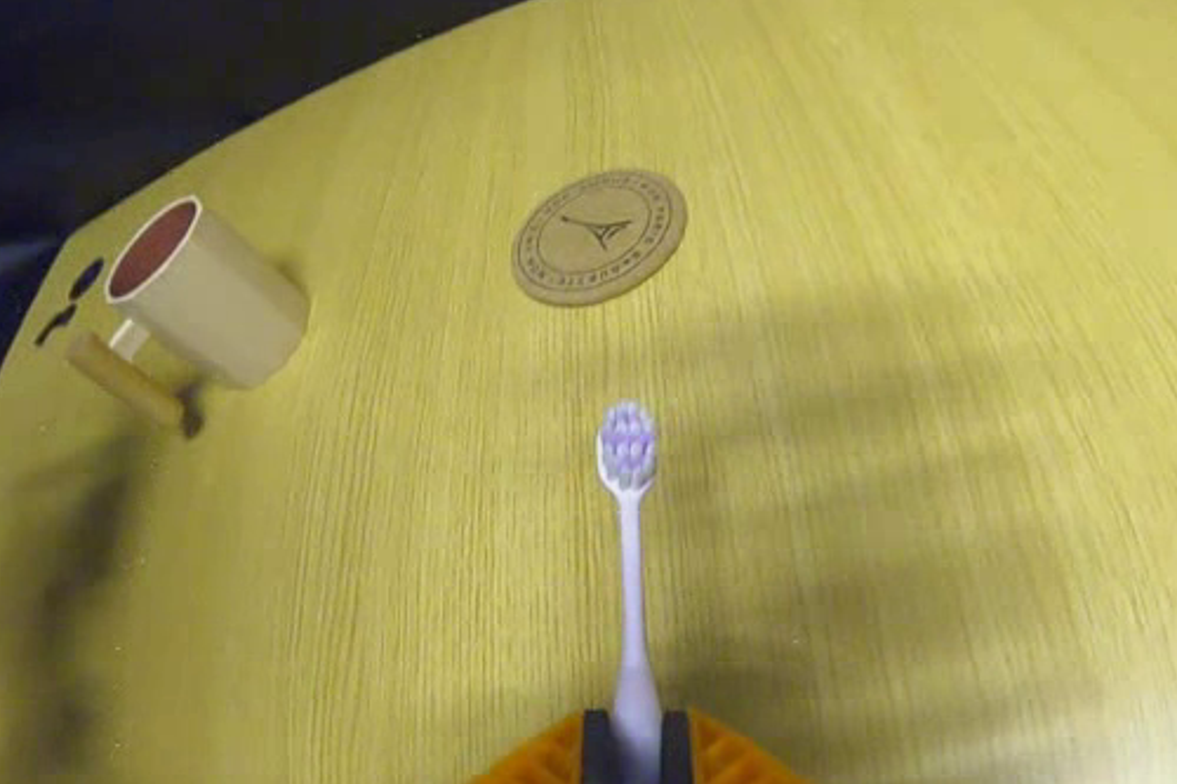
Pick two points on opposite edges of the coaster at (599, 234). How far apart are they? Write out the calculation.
Real span ≈ 9.8 cm
Edge pixels: (516, 278), (680, 196)
Span in pixels = √((680 − 516)² + (278 − 196)²) = 183 px
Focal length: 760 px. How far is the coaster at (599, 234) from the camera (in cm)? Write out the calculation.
Depth = focal length × real span / span in pixels = 760 × 9.8 / 183 = 40.7 cm
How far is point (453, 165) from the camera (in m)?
0.475
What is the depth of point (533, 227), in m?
0.406
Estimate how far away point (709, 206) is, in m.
0.363
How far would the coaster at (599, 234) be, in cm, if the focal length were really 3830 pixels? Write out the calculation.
Depth = focal length × real span / span in pixels = 3830 × 9.8 / 183 = 205.1 cm
